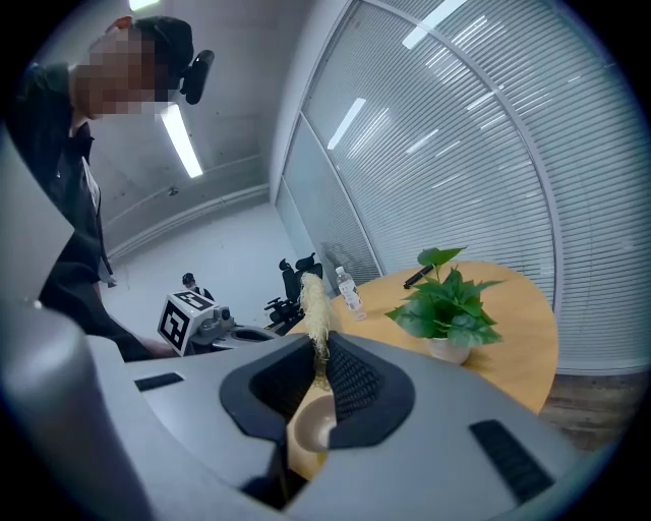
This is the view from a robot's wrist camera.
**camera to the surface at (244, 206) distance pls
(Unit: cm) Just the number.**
290.2

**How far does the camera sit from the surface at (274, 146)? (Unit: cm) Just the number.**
186.2

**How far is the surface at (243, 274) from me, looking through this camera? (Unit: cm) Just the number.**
273.8

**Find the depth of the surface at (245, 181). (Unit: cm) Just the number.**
272.1

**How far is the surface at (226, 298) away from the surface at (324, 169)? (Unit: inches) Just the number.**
109.2

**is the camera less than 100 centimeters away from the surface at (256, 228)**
No.

